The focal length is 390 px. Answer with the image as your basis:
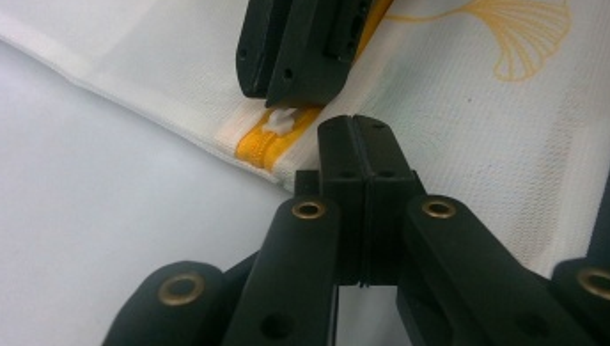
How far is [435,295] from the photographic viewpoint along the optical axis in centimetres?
6.1

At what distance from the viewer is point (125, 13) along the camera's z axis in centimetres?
15.1

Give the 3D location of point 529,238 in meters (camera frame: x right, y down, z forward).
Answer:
(0.060, 0.017, 0.099)

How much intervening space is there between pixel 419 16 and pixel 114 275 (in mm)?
129

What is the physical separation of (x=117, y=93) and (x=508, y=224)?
13.1 centimetres

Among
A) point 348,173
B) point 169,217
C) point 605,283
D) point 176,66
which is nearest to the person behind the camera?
point 605,283

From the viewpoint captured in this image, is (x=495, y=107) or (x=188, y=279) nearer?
(x=188, y=279)

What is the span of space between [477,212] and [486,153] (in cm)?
1.9

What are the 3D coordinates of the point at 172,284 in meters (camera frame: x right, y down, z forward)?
(-0.020, 0.017, 0.061)

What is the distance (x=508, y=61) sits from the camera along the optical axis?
0.405 feet

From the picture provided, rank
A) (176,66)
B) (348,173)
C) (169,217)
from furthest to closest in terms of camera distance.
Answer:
(176,66) → (169,217) → (348,173)

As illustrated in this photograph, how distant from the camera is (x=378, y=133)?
9.5 cm

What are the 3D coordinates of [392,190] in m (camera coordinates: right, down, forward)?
(0.018, 0.004, 0.077)

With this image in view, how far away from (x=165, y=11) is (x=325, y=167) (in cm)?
10.8

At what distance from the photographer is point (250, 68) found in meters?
0.11

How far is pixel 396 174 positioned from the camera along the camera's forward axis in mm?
78

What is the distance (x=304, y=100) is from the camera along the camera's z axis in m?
0.11

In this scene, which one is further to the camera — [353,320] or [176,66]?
[176,66]

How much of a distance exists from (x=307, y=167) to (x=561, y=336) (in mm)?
67

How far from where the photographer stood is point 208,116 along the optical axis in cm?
12.6

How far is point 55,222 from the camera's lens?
121 mm

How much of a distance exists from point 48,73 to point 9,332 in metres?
0.09
